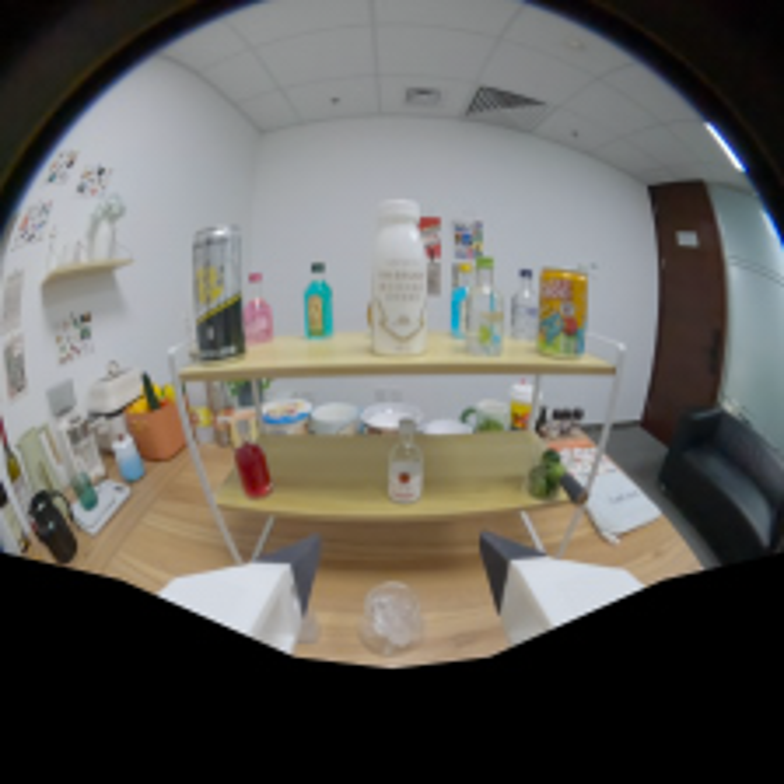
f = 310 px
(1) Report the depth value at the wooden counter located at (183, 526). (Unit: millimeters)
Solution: 453 mm
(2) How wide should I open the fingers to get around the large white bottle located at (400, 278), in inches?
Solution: 1.9 in
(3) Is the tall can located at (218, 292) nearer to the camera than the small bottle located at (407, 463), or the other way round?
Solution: the tall can
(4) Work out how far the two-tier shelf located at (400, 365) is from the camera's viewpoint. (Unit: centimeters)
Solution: 26.5 cm
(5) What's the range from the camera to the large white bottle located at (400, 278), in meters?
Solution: 0.256 m
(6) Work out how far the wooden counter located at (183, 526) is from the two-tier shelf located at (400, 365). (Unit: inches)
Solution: 21.2 in
